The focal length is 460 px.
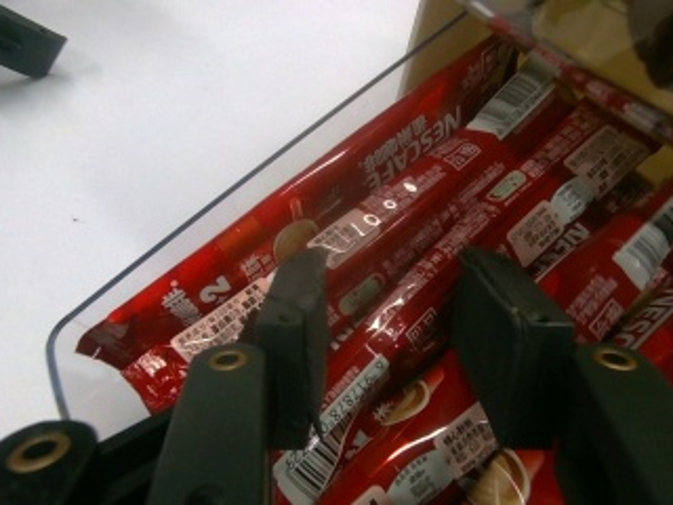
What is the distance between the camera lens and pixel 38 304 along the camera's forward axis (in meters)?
0.160

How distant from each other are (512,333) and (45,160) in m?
0.202

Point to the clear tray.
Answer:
(70, 354)

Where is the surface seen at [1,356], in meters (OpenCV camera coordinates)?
(-0.108, 0.034, 0.149)

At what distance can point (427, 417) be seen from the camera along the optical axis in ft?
0.309

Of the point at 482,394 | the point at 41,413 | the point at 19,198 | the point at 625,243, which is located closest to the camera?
the point at 482,394

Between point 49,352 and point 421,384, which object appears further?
point 49,352

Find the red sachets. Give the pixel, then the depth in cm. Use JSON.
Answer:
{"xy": [432, 158], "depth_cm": 12.3}

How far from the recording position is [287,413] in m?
0.068

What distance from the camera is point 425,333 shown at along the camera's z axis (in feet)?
0.288

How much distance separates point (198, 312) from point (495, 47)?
109mm

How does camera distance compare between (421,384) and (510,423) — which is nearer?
(510,423)

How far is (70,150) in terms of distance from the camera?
199mm

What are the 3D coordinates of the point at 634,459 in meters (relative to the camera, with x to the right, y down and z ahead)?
(0.032, 0.022, 0.048)

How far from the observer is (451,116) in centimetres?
12.9

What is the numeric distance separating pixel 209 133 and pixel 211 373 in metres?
0.170

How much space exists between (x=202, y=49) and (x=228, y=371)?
0.229 m

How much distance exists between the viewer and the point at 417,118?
12.2 cm

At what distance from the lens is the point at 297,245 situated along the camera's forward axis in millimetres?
112
